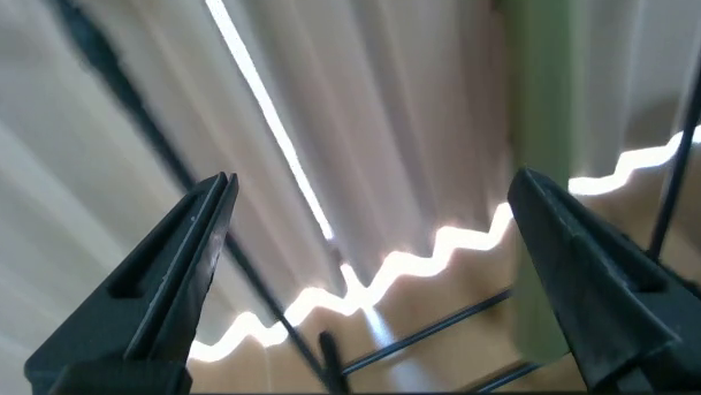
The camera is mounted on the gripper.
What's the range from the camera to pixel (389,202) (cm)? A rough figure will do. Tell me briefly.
Depth: 81 centimeters.
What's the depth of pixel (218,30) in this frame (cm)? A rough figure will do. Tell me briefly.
Roughly 54 centimeters from the viewpoint.
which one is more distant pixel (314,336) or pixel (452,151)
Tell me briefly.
pixel (314,336)
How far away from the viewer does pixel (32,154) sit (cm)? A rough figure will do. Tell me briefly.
Roughly 57 centimeters.
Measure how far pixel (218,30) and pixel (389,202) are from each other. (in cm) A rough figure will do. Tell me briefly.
About 46 centimeters.
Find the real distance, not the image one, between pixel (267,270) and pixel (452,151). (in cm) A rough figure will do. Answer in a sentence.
I'd say 48 centimeters.
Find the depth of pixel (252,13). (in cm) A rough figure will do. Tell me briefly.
54 centimeters, roughly.
